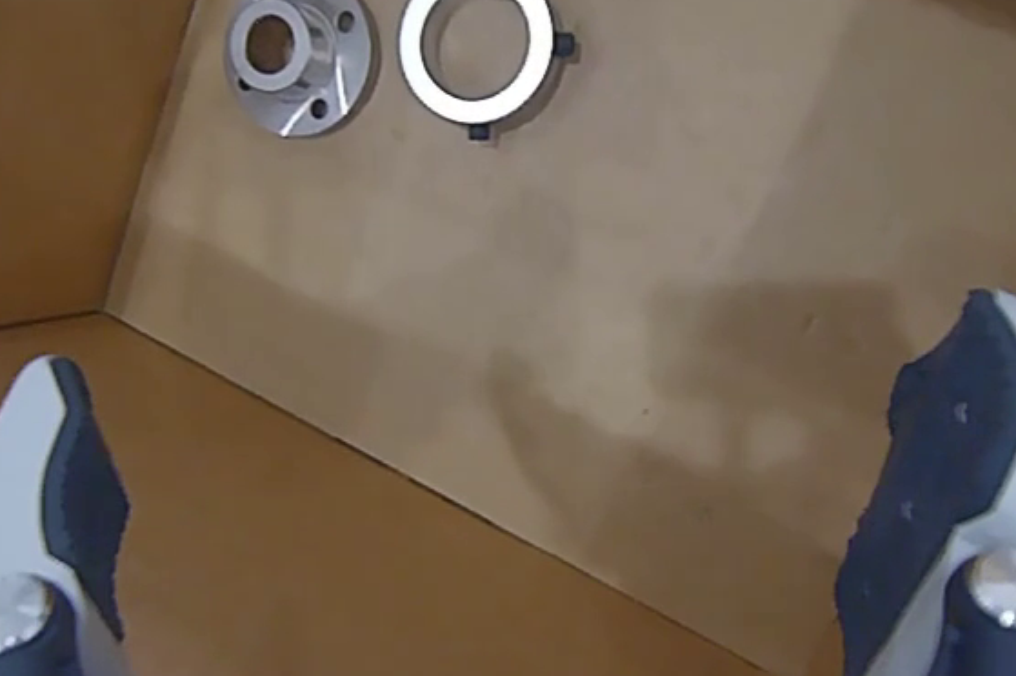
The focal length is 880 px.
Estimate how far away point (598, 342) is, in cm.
28.1
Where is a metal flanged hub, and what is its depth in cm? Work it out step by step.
Pixel: (300, 48)
Edge pixels: (226, 51), (373, 51)
Size in pixels = 373 - 226 = 147 px
Physical size ≈ 4.7 cm
Distance = focal length * physical size / size in pixels = 880 * 4.7 / 147 = 28.1 cm
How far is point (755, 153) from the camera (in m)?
0.26
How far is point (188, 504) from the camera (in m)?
0.24
